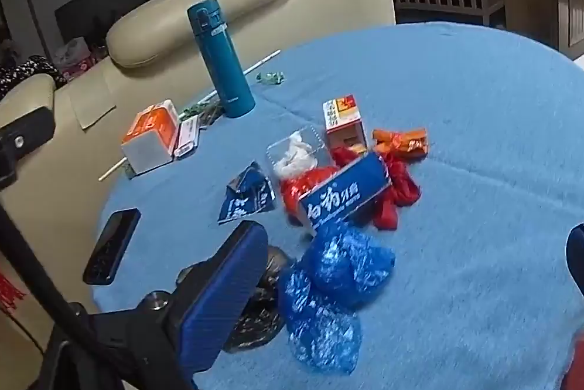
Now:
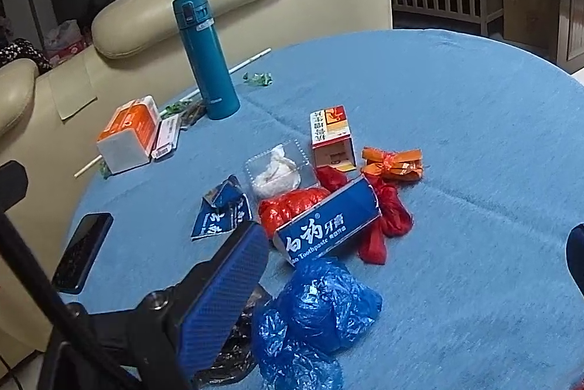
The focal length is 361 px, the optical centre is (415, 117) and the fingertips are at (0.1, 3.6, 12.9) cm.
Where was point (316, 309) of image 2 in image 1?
[336, 263]
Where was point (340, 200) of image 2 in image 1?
[353, 171]
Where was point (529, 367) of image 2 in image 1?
[531, 311]
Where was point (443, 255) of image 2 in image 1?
[449, 218]
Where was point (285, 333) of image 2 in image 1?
[309, 289]
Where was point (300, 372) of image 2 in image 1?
[324, 324]
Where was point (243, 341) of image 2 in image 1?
[270, 304]
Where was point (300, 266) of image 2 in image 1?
[321, 229]
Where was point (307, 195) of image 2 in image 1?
[324, 172]
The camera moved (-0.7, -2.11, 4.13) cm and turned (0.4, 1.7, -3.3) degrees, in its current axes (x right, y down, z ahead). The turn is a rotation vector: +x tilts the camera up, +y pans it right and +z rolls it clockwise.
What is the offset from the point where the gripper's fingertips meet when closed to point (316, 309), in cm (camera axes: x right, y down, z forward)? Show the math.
In image 1: (336, 263)
Lens distortion: too large to triangulate
Depth ≈ 21.8 cm
Right of the camera ≈ -6.8 cm
Down from the camera ≈ 13.3 cm
From the fingertips = (right, down, depth) - fingertips = (-6.8, 13.3, 21.8) - (0.1, 3.6, 12.9) = (-6.9, 9.7, 8.9) cm
Between the fingers? no
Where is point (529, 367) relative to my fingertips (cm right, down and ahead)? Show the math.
In image 1: (531, 311)
Lens distortion: too large to triangulate
Depth ≈ 20.9 cm
Right of the camera ≈ 8.4 cm
Down from the camera ≈ 18.3 cm
From the fingertips = (right, down, depth) - fingertips = (8.4, 18.3, 20.9) - (0.1, 3.6, 12.9) = (8.3, 14.7, 8.0) cm
Between the fingers? no
